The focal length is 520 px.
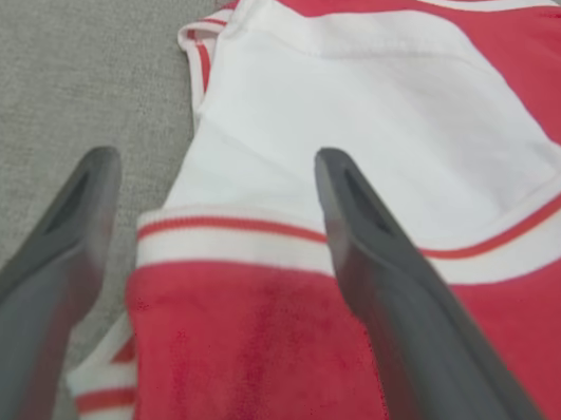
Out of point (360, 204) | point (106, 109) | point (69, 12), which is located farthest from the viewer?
point (69, 12)

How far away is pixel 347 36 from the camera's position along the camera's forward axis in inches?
8.26

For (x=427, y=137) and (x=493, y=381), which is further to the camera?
(x=427, y=137)

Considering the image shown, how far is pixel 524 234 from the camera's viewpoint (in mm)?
168

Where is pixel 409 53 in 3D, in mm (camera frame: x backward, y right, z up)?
(-203, 51, 62)

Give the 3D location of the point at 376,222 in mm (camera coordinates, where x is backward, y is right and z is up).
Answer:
(-90, 16, -2)

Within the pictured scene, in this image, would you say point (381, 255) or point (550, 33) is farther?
point (550, 33)

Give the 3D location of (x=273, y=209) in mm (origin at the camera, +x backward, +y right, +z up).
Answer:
(-152, -2, 0)

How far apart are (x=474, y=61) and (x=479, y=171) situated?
51 millimetres

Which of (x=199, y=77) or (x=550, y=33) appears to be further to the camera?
(x=550, y=33)

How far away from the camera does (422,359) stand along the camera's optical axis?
70 mm

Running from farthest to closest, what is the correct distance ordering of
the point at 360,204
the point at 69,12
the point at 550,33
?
the point at 550,33 → the point at 69,12 → the point at 360,204

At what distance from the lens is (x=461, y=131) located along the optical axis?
0.612ft

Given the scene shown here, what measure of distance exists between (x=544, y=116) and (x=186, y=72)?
143 millimetres

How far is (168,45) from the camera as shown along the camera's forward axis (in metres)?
0.199

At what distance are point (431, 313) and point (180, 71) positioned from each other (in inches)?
5.78

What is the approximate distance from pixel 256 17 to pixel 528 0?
15.8cm

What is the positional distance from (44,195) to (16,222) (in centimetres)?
1.1

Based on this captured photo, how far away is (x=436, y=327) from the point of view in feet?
0.238

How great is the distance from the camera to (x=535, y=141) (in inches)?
7.29

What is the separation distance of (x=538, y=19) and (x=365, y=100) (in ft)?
0.430

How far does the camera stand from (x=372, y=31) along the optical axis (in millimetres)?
211

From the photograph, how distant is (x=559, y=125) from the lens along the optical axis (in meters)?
0.209
